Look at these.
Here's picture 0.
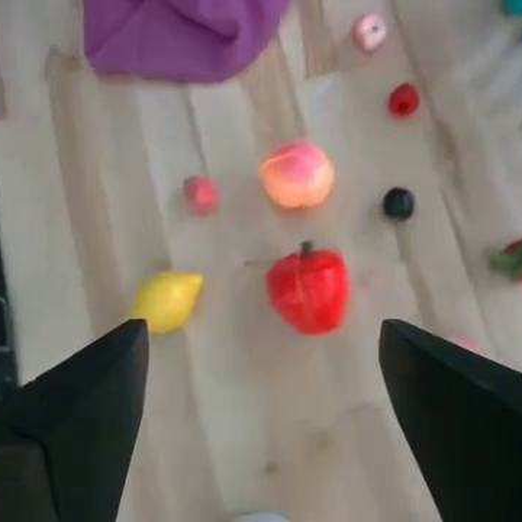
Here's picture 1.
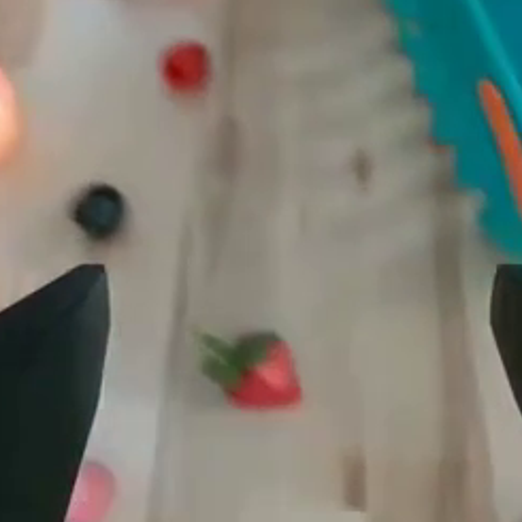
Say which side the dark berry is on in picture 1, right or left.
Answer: Left
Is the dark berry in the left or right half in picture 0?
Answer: Right
